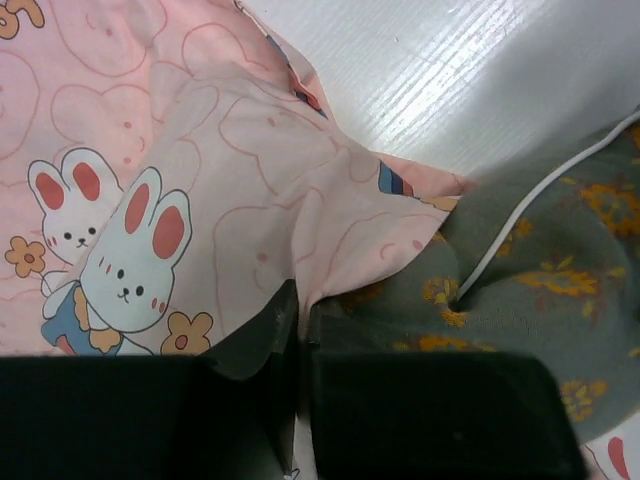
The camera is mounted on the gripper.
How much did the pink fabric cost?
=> Can't tell from a photo.
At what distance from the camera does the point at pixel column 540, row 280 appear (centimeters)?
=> 13.5 centimeters
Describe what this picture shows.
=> Dark gripper jaws are at pink fabric printed with cartoon rabbits and flowers, next to a dark greyish-green floral cloth with a white cord across it, on a pale shiny surface.
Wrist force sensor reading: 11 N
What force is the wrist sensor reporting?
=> The wrist force sensor reports 11 N.
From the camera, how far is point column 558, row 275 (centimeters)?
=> 13.6 centimeters
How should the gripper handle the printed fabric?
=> Grip gently and avoid snagging it.
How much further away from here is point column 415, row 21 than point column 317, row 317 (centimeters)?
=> 8.9 centimeters
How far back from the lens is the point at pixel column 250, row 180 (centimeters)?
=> 16.2 centimeters
